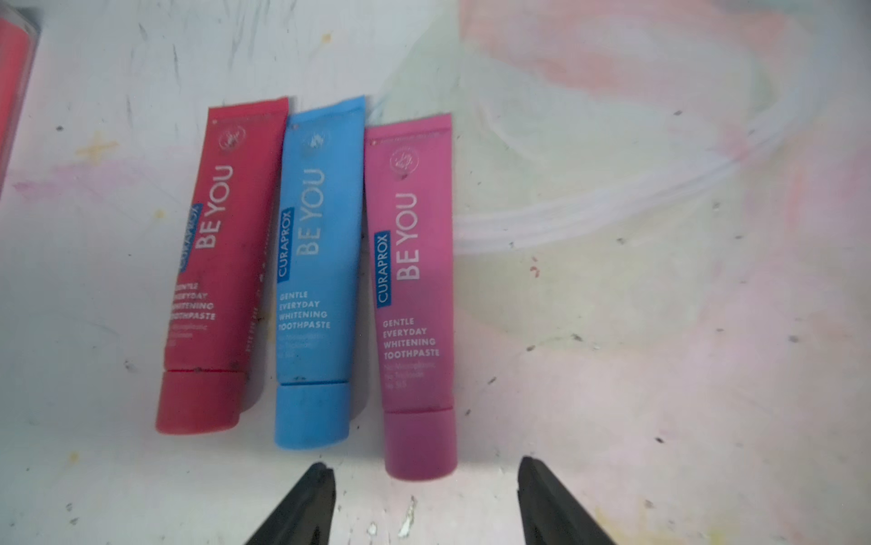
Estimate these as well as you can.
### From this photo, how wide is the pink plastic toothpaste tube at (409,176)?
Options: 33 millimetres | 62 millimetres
33 millimetres

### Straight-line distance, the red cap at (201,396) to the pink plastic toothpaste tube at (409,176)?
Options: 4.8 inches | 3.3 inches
4.8 inches

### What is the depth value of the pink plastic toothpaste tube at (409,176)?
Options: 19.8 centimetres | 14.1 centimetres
14.1 centimetres

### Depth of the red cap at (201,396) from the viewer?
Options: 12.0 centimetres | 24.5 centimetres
12.0 centimetres

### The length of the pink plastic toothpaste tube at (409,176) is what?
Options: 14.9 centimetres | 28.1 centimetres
14.9 centimetres

